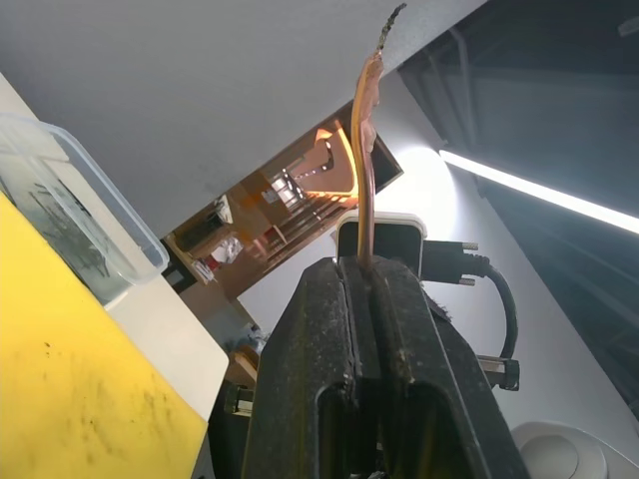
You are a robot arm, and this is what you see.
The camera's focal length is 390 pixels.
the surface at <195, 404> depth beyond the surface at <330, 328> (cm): 37.7
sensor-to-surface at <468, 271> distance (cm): 18.7
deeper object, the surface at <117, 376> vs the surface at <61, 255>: surface at <61, 255>
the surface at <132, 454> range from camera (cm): 27.9
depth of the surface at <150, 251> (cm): 50.8
